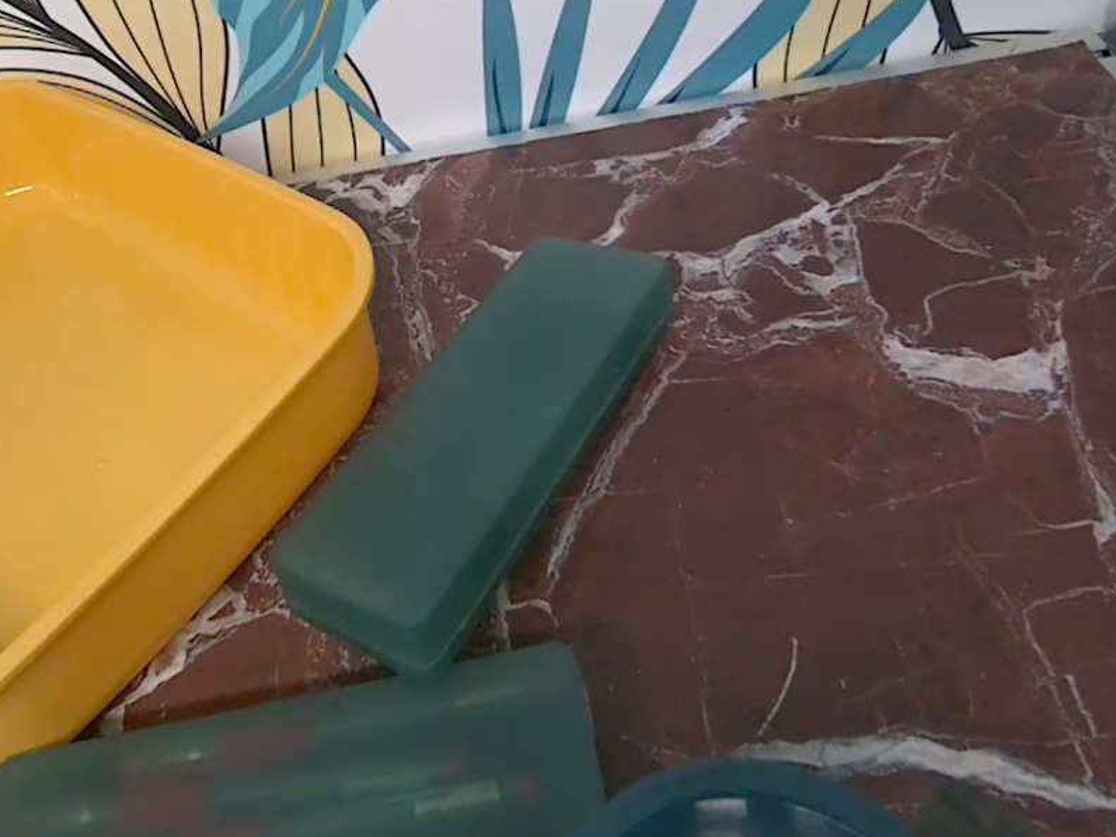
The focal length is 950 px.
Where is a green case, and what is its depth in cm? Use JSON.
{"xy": [410, 536], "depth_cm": 31.6}
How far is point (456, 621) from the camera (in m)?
0.298
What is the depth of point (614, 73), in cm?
55.8
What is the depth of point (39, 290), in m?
0.527
